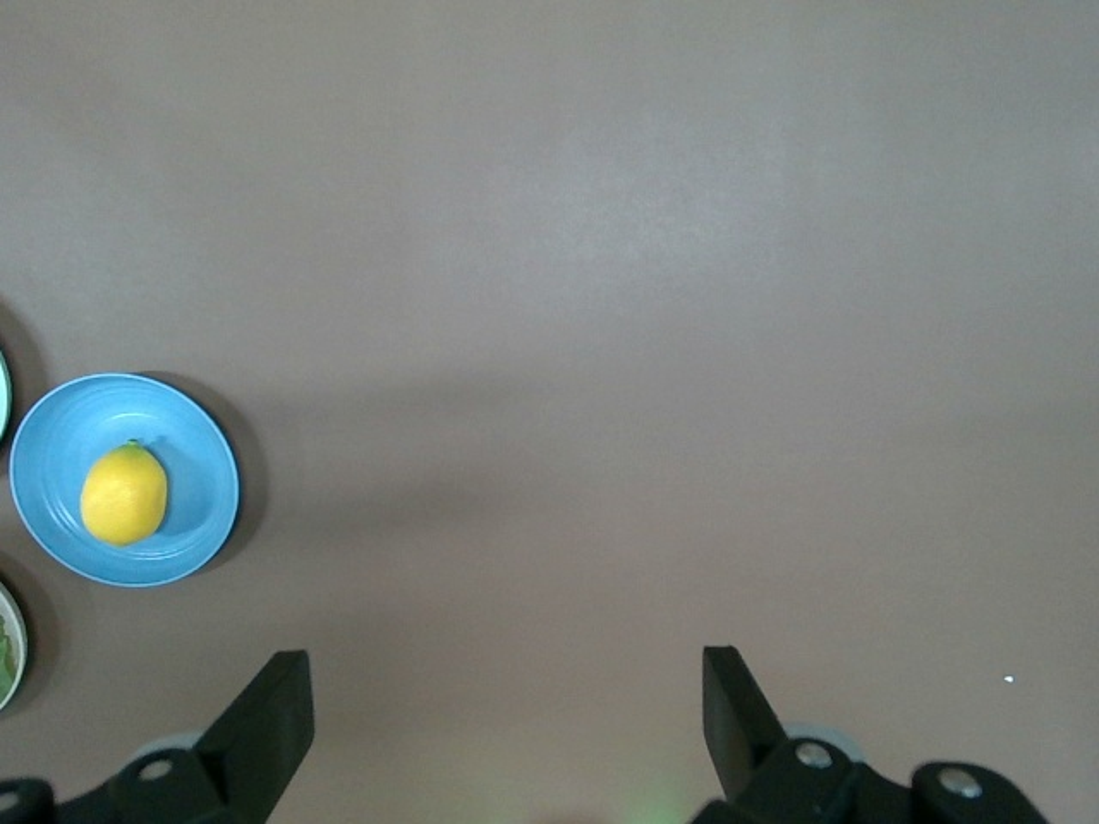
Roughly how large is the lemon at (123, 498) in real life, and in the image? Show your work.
True span ~ 7.6 cm
Edges: (102, 457), (144, 536)
Span in the image = sqrt((144 - 102)**2 + (536 - 457)**2) = 89 px
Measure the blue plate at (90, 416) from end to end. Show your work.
True span ~ 19.4 cm
Edges: (11, 480), (237, 480)
Span in the image = 237 - 11 = 226 px
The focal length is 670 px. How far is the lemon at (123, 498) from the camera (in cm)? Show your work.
Distance = focal length * true span / span in the image = 670 * 7.6 / 89 = 57.2 cm
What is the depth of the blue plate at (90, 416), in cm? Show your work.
Distance = focal length * true span / span in the image = 670 * 19.4 / 226 = 57.5 cm
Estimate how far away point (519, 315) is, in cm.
59.7
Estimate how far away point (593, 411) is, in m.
0.61
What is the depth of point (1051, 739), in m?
0.69
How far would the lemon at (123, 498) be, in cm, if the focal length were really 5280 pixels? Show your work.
Distance = focal length * true span / span in the image = 5280 * 7.6 / 89 = 450.9 cm
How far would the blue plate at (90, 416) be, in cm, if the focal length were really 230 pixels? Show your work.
Distance = focal length * true span / span in the image = 230 * 19.4 / 226 = 19.7 cm
